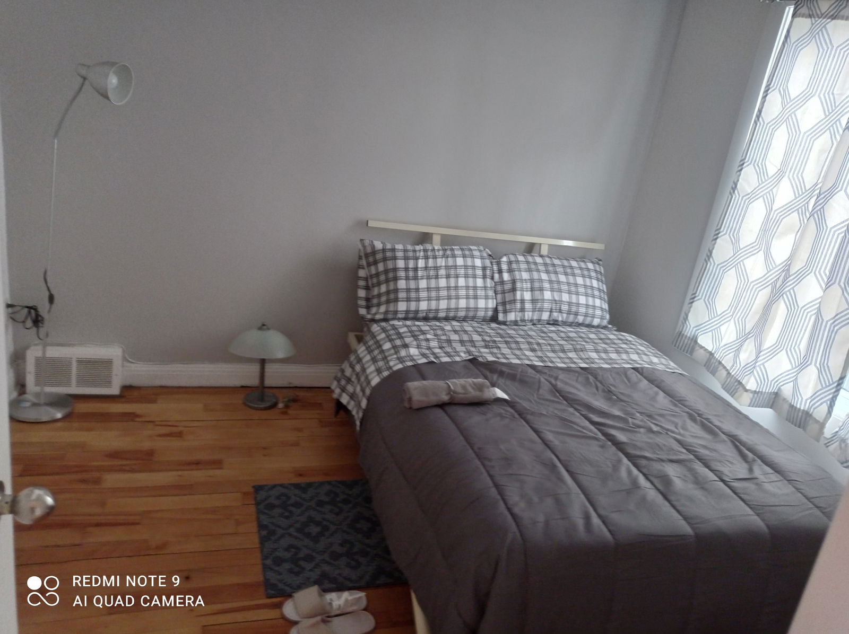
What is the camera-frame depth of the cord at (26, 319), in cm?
290.5
